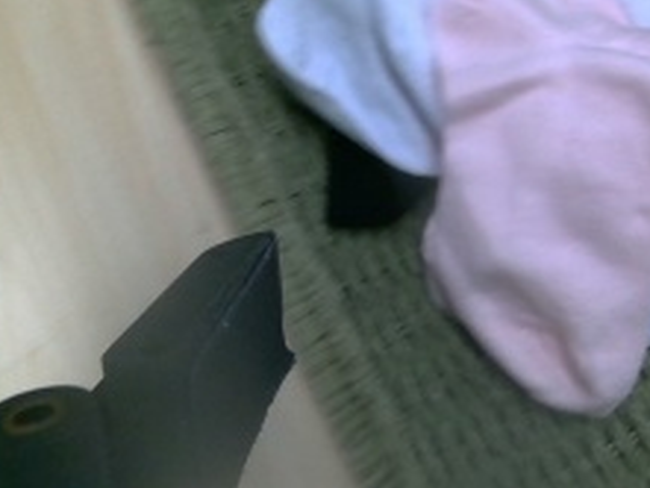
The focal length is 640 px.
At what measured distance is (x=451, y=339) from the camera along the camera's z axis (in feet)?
0.805

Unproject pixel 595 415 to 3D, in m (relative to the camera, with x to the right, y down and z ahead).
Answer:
(0.103, 0.066, 0.231)

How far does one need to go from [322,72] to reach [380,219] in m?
0.062

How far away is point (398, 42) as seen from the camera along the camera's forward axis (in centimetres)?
22.2

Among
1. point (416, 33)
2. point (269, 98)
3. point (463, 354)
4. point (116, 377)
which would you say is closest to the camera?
point (116, 377)

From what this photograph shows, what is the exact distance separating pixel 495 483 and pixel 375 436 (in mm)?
49

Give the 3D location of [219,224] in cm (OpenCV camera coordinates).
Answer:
(-4.1, -0.8, 27.1)

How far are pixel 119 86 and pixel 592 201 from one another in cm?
20.2

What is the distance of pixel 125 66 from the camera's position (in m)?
0.290

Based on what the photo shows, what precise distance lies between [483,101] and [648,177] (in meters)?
0.063

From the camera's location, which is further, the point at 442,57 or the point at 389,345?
the point at 389,345

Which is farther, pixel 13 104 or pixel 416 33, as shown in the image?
pixel 13 104

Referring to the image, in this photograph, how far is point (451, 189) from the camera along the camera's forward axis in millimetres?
224

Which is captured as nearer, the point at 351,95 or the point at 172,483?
the point at 172,483

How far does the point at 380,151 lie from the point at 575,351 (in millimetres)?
100

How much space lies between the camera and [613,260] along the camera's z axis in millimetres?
206

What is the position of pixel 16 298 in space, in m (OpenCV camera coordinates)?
(-0.121, 0.022, 0.281)

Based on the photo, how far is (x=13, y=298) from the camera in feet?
0.922

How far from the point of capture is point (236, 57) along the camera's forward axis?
27.6cm

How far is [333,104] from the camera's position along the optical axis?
235 mm

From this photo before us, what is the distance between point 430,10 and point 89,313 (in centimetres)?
17.8

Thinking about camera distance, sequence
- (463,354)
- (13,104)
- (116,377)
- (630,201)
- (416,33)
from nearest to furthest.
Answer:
(116,377)
(630,201)
(416,33)
(463,354)
(13,104)

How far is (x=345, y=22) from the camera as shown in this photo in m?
0.243
